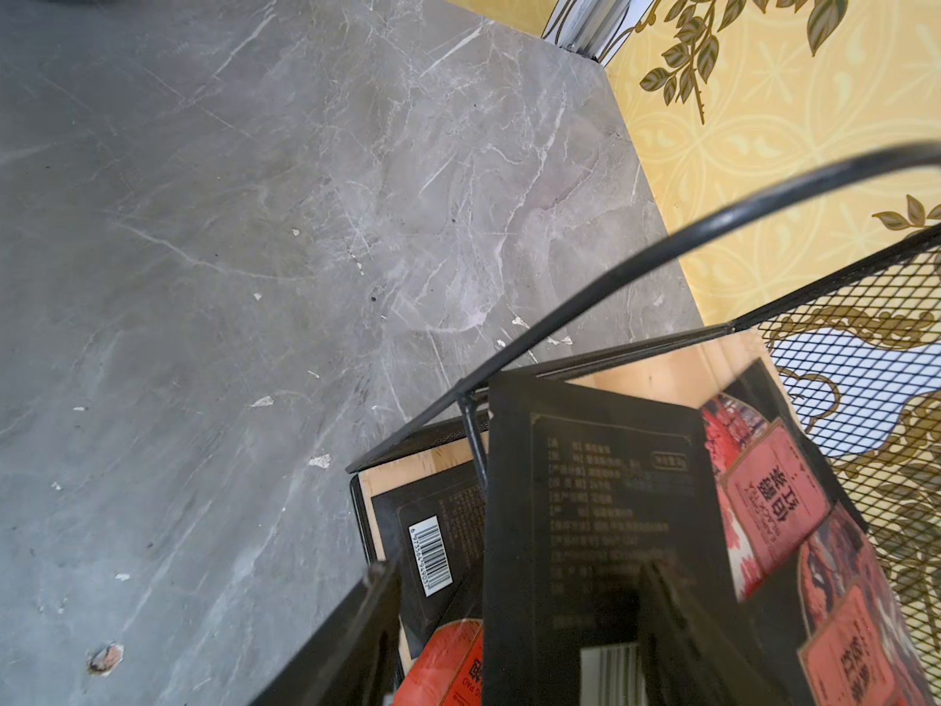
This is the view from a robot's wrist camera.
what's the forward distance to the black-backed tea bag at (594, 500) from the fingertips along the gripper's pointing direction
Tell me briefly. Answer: Around 13 mm to go.
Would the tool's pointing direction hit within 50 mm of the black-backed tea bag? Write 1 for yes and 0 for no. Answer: 1
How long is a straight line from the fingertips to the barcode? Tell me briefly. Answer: Looks like 148 mm.
